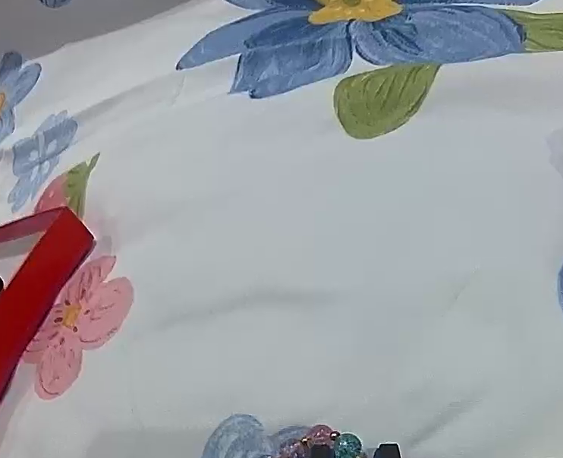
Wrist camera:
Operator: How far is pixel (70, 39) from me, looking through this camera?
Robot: about 45.1 cm
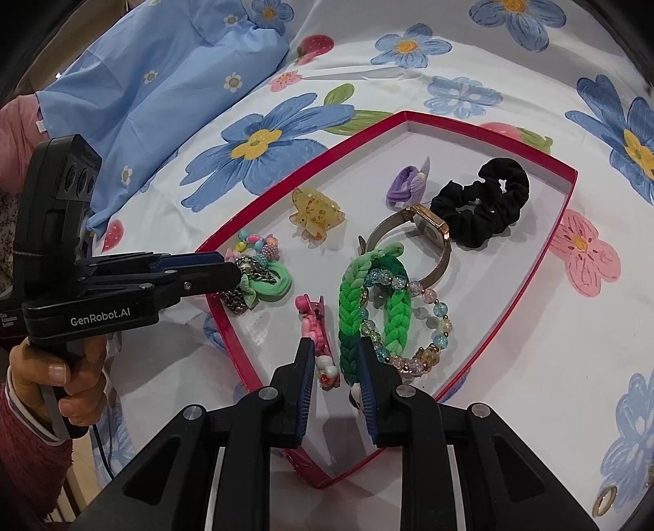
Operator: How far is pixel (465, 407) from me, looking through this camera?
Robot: about 10.3 cm
